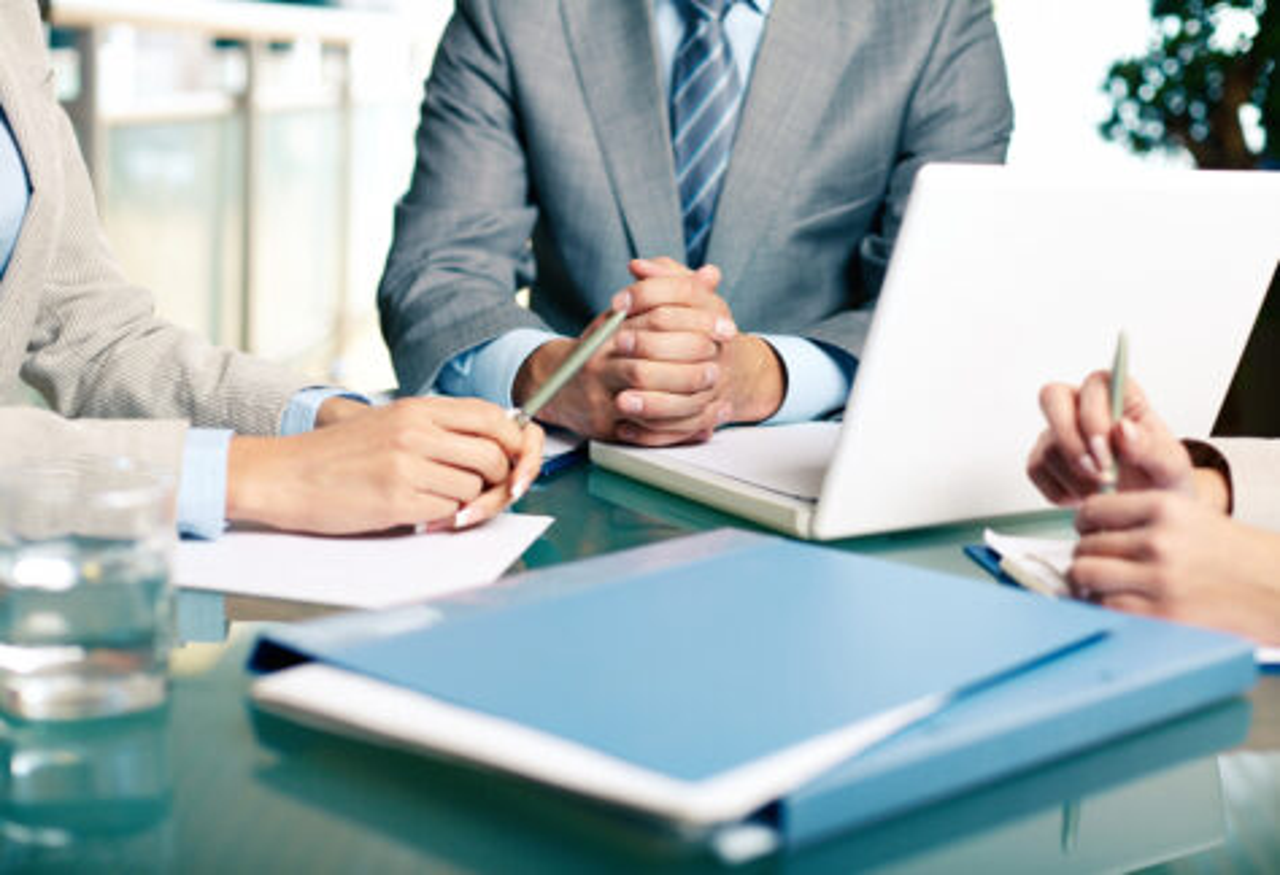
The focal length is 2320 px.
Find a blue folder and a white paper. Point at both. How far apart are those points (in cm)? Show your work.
Blue folder: pixel (781, 663), depth: about 99.7 cm
White paper: pixel (563, 754), depth: about 91.0 cm
Difference across the image: about 9.5 cm
Depth difference = 99.7 - 91.0 = 8.7 cm
Total distance = sqrt(difference across the image^2 + depth difference^2) = sqrt(9.5^2 + 8.7^2) = 12.9 cm
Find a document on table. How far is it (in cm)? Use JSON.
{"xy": [357, 563], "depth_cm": 127.6}
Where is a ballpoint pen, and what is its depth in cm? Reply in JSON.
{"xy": [1116, 403], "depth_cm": 126.5}
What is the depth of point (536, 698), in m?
0.953
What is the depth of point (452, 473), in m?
1.353
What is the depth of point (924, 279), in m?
1.305
